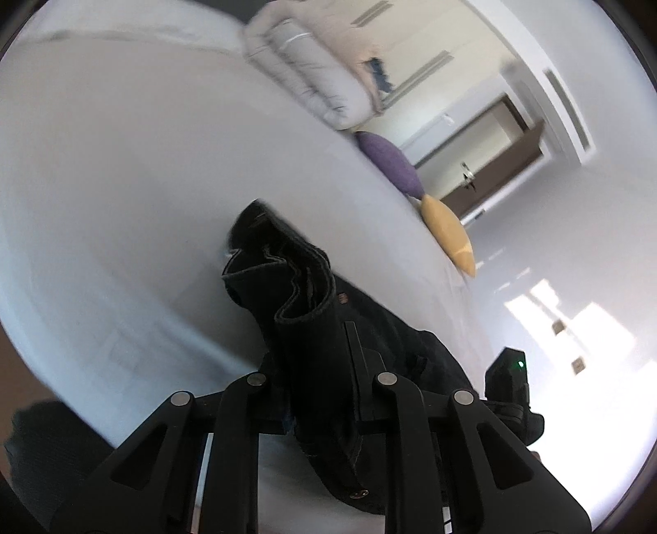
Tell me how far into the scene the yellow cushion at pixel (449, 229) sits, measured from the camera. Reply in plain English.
About 100.2 centimetres.
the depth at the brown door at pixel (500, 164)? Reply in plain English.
About 222.5 centimetres.
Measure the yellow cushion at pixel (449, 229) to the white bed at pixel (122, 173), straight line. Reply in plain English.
Approximately 111.9 centimetres.
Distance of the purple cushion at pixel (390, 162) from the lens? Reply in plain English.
Its depth is about 98.9 centimetres.
